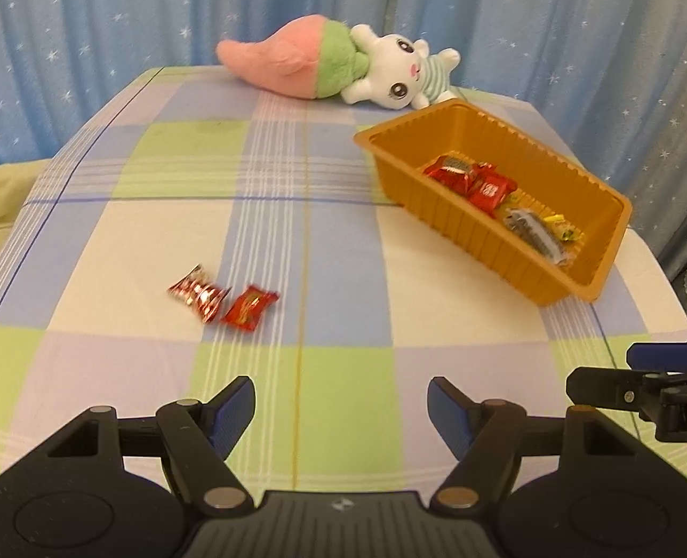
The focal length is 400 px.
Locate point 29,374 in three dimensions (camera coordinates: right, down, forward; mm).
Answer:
(-254, 76, 241)

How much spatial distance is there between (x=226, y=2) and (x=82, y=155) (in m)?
0.438

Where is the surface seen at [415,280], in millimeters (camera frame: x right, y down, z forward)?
(64, 1, 351)

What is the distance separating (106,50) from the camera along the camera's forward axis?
65.5cm

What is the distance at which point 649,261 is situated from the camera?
1.367 ft

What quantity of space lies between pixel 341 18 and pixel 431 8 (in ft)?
0.700

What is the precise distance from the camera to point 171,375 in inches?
10.44

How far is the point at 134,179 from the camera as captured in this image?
16.03 inches

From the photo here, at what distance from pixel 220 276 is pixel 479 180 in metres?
0.298

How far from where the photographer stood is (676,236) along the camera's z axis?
1.022 meters

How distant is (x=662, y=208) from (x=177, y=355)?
4.639ft

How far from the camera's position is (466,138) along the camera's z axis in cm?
49.0

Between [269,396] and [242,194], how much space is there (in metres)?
0.227

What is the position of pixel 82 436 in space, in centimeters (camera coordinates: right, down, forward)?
(-6.2, 3.7, 7.5)

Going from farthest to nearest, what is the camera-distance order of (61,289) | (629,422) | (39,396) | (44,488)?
(61,289)
(629,422)
(39,396)
(44,488)

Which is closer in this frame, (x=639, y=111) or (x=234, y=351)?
(x=234, y=351)

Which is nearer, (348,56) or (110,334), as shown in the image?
(110,334)

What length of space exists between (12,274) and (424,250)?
0.420m

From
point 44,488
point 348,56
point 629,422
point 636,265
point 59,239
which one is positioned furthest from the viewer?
point 348,56

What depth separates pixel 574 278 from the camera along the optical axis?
13.74 inches

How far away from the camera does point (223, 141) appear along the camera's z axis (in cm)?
47.2

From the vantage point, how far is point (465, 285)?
35.4 centimetres

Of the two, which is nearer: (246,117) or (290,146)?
(290,146)
